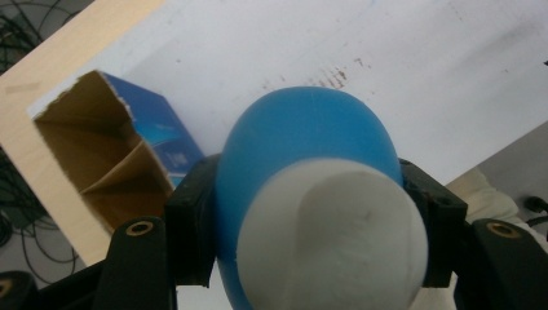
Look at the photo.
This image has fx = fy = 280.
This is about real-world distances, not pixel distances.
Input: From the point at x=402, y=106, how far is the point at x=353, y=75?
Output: About 9.3cm
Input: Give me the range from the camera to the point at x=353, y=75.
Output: About 44.8cm
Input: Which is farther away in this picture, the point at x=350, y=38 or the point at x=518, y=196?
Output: The point at x=518, y=196
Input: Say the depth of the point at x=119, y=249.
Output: About 6.4cm
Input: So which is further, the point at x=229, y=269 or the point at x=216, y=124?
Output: The point at x=216, y=124
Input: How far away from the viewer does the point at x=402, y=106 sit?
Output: About 44.7cm
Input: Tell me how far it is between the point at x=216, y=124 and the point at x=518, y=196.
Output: About 126.5cm
